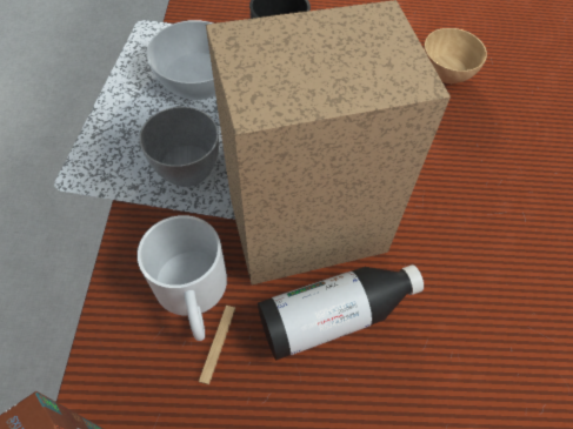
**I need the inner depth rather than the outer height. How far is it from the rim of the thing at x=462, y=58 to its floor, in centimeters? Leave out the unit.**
3.8

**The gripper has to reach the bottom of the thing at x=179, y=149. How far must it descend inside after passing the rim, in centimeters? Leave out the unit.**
5.7

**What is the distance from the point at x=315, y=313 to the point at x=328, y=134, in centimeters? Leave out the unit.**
19.6

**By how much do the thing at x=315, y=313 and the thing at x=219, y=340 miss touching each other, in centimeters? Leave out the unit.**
3.0

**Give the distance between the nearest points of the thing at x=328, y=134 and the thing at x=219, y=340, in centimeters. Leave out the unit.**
3.2

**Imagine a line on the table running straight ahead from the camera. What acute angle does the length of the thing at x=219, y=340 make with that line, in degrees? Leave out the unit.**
14

